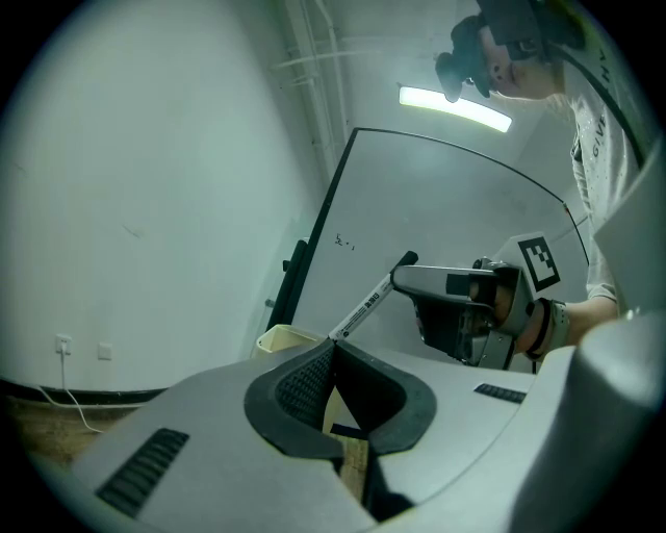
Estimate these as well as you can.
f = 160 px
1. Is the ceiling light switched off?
No, the ceiling light is on.
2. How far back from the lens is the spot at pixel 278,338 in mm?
216 mm
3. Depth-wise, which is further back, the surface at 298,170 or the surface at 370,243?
the surface at 298,170
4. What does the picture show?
A fisheye view over a gripper's dark jaws shows a person using another hand-held gripper with a white and black marker pen, near a cream container and a whiteboard.
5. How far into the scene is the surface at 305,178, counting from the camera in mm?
2076 mm
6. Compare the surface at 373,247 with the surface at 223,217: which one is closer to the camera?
the surface at 373,247
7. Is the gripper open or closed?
The gripper at the bottom of the view looks open, with a gap between its dark jaws.
